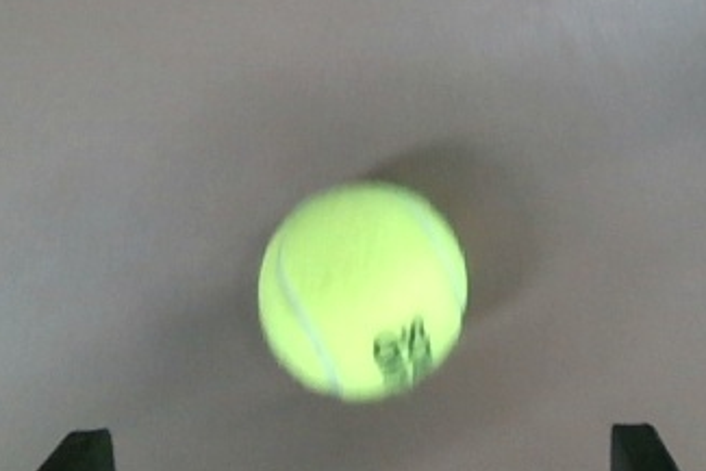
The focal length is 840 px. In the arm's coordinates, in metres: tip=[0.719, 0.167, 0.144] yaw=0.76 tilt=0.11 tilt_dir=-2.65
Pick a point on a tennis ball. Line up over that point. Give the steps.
Tennis ball: pixel (363, 274)
Going straight down, the gripper lands at: (412, 312)
Error right in the image ≈ -0.014 m
Error up in the image ≈ 0.012 m
Image right, in the arm's axes = (cos(yaw), sin(yaw)) = (cos(0.76), sin(0.76)) = (0.725, 0.689)
Image up, in the arm's axes = (-sin(yaw), cos(yaw)) = (-0.689, 0.725)
Move = error right · image right + error up · image up = -0.014 · (0.725, 0.689) + 0.012 · (-0.689, 0.725) = (-0.018, -0.001) m
Target = tip + move = (0.719, 0.167) + (-0.018, -0.001) = (0.701, 0.166) m
Length of the move = √((-0.018)² + (-0.001)²) = 0.018 m
Lined up before the move (within 0.02 m)? 0.018 < 0.02, so yes
